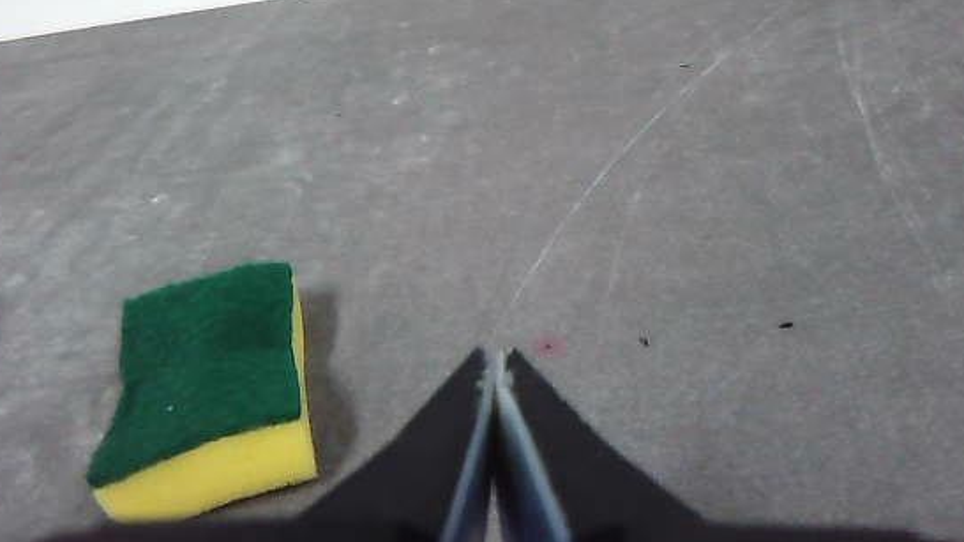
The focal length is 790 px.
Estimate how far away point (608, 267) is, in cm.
34.7
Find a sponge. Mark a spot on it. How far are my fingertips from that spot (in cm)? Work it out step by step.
Where the fingertips would meet: at (495, 368), depth: about 13.4 cm
Sponge: at (209, 429), depth: about 25.6 cm
Ahead = object depth - fingertip depth = 25.6 - 13.4 = 12.2 cm
Right of the fingertips: about -9.2 cm
Down from the fingertips: about 4.3 cm
Distance = sqrt(ahead^2 + right^2 + down^2) = sqrt(12.2^2 + (-9.2)^2 + 4.3^2) = 15.9 cm
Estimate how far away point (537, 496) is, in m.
0.089
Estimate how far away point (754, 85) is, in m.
0.463
